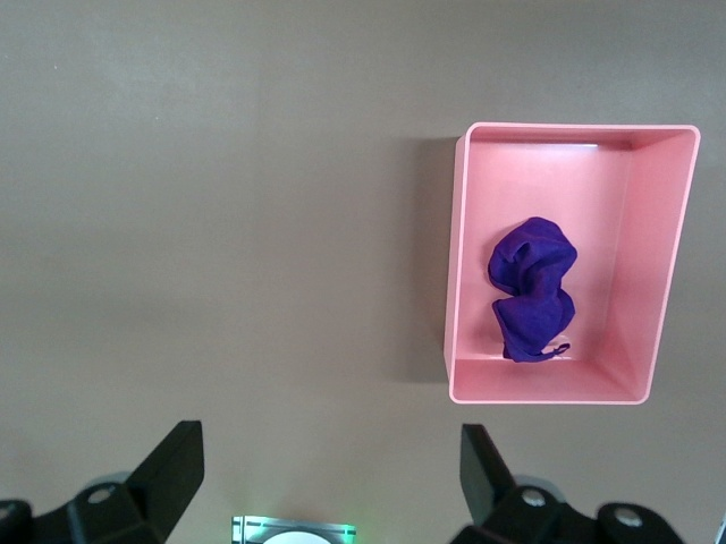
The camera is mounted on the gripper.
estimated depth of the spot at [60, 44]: 51.7 cm.
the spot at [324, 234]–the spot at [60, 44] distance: 38.4 cm.
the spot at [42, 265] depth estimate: 58.7 cm.
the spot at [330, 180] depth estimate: 55.6 cm.
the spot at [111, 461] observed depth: 66.7 cm.
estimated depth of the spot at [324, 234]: 57.4 cm.
